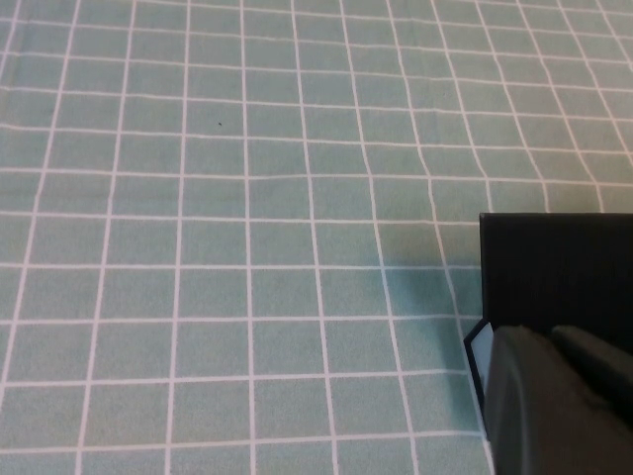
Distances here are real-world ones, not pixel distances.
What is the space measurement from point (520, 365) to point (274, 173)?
0.383 m

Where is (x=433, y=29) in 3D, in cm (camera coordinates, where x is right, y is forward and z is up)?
(11.7, 58.7, 21.3)

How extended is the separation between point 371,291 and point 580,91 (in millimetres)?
309

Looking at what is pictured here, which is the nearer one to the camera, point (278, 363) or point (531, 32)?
point (278, 363)

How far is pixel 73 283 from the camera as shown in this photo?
0.394 m

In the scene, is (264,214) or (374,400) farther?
(264,214)

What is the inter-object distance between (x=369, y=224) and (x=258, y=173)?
3.72 inches

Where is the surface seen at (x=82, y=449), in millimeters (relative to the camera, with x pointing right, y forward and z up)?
(-130, 340, -115)

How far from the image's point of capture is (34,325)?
37.6cm

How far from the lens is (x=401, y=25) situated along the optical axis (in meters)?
0.584

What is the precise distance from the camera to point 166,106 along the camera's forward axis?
48.9 cm

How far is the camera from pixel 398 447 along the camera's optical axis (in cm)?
36.2

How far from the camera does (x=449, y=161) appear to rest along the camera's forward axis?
1.620 feet

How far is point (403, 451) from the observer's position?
0.361 meters

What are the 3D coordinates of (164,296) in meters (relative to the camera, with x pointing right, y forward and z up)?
(-0.099, 0.397, -0.033)

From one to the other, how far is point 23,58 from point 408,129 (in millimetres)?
326

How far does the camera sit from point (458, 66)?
561 mm

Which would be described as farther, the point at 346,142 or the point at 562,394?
the point at 346,142

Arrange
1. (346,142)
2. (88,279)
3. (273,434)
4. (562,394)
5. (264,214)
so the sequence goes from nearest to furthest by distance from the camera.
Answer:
(562,394), (273,434), (88,279), (264,214), (346,142)

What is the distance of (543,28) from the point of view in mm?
610

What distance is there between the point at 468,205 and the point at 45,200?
1.032 ft

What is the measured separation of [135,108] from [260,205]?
13.6 centimetres

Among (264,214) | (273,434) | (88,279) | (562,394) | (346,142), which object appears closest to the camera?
(562,394)
